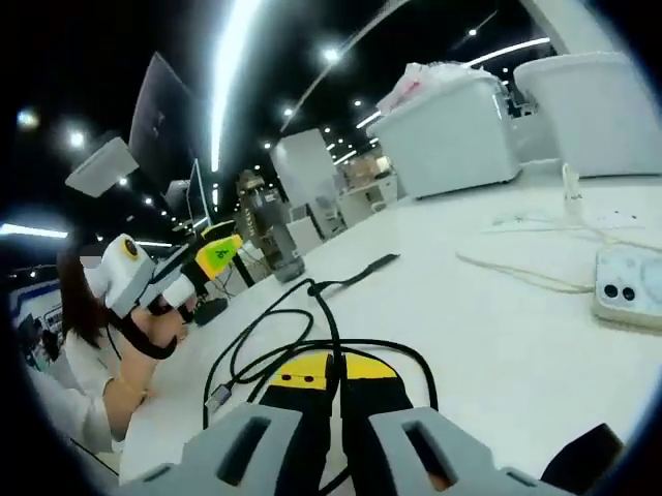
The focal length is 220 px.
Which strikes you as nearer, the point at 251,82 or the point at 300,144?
the point at 251,82

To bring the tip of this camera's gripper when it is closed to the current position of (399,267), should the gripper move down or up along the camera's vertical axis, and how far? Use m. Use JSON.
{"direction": "up", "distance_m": 0.030}

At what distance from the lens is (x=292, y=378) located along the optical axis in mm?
75

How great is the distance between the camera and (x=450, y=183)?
0.54m

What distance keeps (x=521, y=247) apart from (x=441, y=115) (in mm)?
412

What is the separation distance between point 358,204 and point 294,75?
249.6 centimetres

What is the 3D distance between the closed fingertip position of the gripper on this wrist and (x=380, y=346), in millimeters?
49

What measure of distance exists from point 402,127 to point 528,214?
1.405ft

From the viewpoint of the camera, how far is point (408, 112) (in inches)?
18.97

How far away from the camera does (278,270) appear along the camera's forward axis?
439 mm

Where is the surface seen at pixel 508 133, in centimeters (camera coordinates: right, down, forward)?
(42.7, -29.5, 38.2)

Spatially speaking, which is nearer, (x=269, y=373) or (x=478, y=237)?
(x=269, y=373)

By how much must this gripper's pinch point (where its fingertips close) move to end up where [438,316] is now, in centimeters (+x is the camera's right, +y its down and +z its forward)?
(7.0, 0.2, 3.8)

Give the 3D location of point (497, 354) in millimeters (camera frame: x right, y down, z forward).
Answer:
(98, 68, 101)

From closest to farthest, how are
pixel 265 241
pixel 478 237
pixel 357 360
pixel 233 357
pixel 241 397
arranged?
pixel 357 360
pixel 241 397
pixel 233 357
pixel 478 237
pixel 265 241

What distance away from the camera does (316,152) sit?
472.1cm

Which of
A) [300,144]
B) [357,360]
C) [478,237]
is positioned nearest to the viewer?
[357,360]

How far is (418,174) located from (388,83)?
464.2 centimetres

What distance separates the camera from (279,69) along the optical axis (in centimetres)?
231.8

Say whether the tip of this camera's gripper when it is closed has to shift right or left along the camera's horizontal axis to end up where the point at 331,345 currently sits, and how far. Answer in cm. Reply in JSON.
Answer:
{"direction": "left", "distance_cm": 2.1}

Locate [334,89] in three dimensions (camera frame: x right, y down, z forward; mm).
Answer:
(-151, -3133, 3470)

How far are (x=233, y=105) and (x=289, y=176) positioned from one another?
220.0 cm

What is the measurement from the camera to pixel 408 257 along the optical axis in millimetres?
304

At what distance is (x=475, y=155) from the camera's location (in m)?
0.43

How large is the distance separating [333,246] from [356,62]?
386.7 centimetres

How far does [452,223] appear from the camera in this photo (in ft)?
1.14

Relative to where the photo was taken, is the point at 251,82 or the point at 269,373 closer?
the point at 269,373
